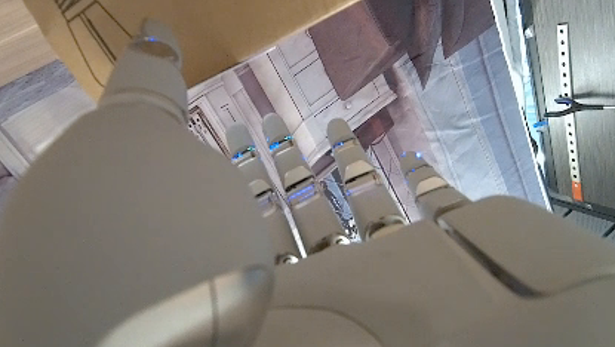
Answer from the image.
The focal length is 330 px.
Please identify which of the spot at (30,64) and the spot at (587,189) is nearest the camera.
the spot at (30,64)
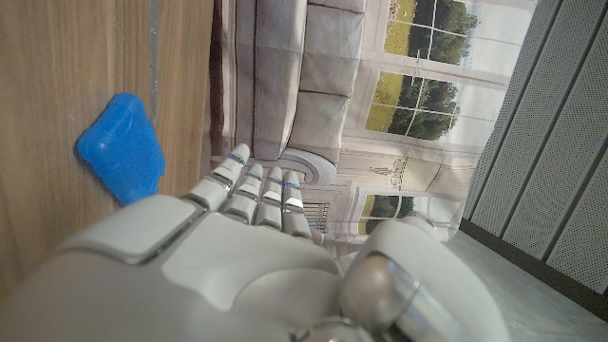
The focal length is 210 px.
Please identify which of the spot at (85,129) and the spot at (214,21) is nearest the camera.
the spot at (85,129)
